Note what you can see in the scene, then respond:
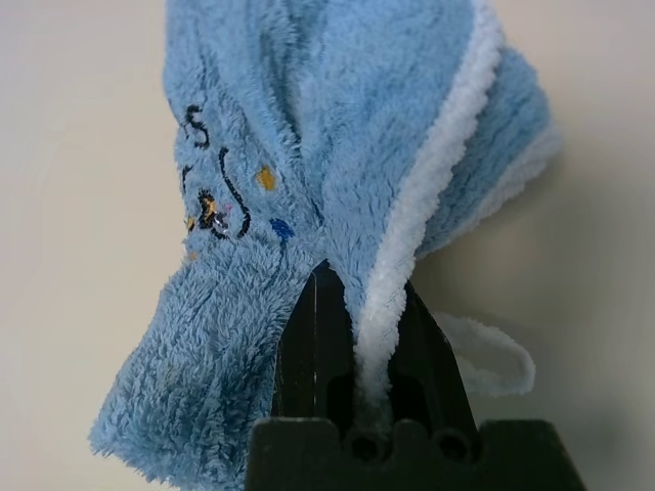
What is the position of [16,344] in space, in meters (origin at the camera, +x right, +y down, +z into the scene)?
(-0.130, 0.042, 0.170)

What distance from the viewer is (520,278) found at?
0.421 feet

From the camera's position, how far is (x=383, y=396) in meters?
0.085

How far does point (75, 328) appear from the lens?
0.165 meters

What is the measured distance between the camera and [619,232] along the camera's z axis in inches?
4.84

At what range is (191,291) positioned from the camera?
11.6 cm

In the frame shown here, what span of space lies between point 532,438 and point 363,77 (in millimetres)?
87

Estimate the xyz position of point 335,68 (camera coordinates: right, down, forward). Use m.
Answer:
(0.004, -0.048, 0.110)

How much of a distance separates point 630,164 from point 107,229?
19.2 centimetres

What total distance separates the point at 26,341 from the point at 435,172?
18.0cm

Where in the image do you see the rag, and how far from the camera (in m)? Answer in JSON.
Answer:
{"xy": [338, 153], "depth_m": 0.105}

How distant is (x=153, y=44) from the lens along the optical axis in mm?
175

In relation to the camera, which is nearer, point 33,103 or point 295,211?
point 295,211

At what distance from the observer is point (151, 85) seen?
17.2 cm

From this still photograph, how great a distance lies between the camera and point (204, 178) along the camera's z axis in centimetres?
13.2

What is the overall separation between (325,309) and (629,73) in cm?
12.6

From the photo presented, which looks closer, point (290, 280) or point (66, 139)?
point (290, 280)

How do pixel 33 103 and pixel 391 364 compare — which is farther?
pixel 33 103
